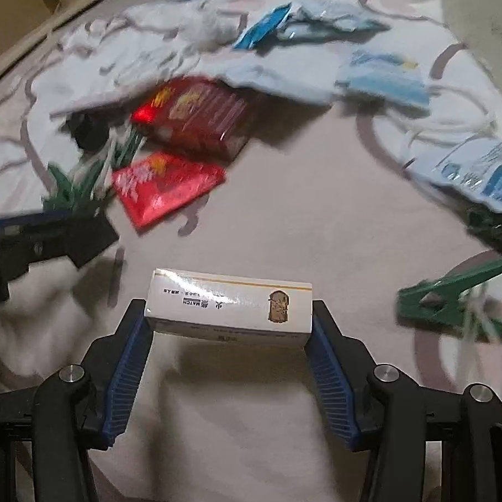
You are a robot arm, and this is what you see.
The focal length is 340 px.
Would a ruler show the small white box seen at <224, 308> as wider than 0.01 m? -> yes
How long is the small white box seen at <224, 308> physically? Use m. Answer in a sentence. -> The length of the small white box seen at <224, 308> is about 0.054 m.
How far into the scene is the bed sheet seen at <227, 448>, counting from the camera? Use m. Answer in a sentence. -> By my estimate, the bed sheet is 0.110 m from the camera.
